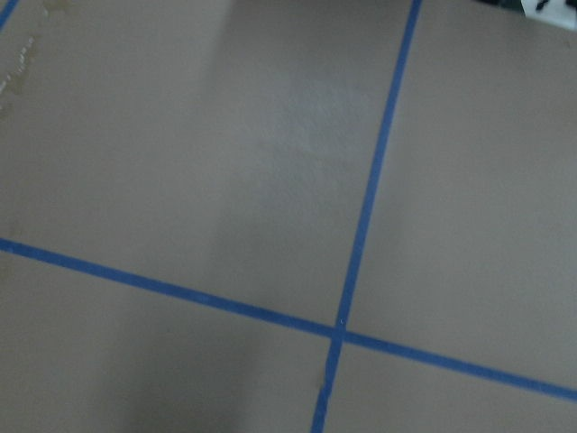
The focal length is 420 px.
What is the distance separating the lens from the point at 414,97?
43.1 cm

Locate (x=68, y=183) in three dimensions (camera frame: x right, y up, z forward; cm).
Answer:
(-19.8, 2.8, 37.5)

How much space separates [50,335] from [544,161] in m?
0.488

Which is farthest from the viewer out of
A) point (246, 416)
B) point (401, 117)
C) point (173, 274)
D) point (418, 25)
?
point (418, 25)

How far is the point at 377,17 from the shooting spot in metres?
0.455

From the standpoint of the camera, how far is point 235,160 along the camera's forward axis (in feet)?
1.296

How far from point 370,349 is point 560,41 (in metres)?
0.405

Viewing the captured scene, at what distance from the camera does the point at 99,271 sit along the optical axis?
1.170 ft

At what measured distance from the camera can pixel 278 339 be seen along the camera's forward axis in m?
0.354

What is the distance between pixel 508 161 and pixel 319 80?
0.208 metres

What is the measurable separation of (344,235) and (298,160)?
0.085 metres

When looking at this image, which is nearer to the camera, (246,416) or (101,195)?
(246,416)

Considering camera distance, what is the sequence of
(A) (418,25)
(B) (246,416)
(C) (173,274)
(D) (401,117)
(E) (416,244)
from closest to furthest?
(B) (246,416)
(C) (173,274)
(E) (416,244)
(D) (401,117)
(A) (418,25)

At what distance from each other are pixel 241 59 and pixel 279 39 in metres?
0.048

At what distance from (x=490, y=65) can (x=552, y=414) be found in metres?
0.347

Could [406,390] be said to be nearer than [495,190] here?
Yes

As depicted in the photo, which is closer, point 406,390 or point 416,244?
point 406,390

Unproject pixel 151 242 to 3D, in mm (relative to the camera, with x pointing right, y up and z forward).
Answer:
(-122, -24, 367)

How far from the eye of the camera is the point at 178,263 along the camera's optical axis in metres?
0.364

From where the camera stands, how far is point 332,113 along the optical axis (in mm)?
418

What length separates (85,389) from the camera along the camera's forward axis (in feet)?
1.086

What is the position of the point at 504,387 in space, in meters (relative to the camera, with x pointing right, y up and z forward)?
(0.186, -0.149, 0.360)

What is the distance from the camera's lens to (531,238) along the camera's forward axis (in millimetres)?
401
